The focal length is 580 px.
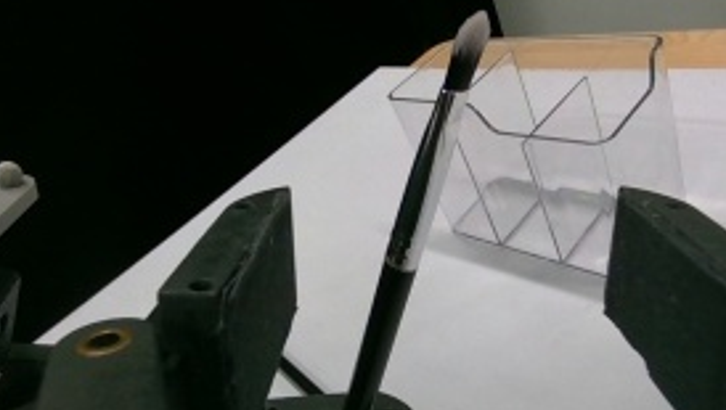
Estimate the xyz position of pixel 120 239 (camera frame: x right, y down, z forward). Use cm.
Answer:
(-42.3, 6.0, 103.8)

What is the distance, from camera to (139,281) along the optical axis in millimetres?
480

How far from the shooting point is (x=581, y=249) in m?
0.277

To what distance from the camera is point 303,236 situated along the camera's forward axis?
430 mm

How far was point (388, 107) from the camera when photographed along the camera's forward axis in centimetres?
55.2

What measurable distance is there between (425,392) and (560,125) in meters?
0.144

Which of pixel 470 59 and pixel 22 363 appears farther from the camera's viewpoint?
pixel 22 363

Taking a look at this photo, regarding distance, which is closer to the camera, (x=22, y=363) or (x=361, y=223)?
(x=22, y=363)

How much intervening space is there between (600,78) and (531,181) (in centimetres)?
6.0

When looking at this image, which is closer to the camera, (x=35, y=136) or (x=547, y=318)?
(x=547, y=318)

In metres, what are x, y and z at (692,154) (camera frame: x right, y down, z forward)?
(0.190, -0.029, 0.318)

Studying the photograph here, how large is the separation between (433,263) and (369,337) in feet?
0.705

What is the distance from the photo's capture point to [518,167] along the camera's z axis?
0.268 metres

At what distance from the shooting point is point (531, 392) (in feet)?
0.818

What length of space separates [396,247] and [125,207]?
100.4 cm

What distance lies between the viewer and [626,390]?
230 mm

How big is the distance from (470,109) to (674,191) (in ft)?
0.361

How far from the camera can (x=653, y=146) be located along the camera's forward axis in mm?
247

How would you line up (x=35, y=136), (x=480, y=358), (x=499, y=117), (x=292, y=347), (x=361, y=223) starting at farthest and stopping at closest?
(x=35, y=136), (x=361, y=223), (x=292, y=347), (x=499, y=117), (x=480, y=358)

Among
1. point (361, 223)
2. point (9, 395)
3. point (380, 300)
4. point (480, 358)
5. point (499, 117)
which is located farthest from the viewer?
point (361, 223)

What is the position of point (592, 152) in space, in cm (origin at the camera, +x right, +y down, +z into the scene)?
(9.4, -2.2, 22.9)

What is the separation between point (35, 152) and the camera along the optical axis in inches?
36.73

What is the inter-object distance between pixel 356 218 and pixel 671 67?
0.895ft
